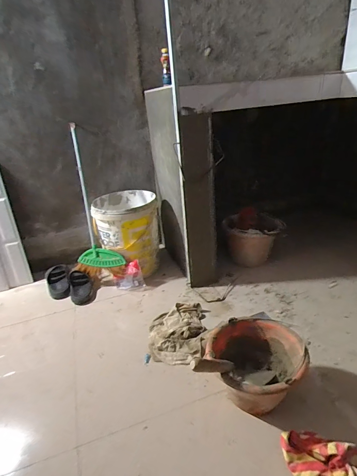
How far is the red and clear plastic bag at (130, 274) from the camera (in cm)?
131.2
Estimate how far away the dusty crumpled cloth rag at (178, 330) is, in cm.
105.2
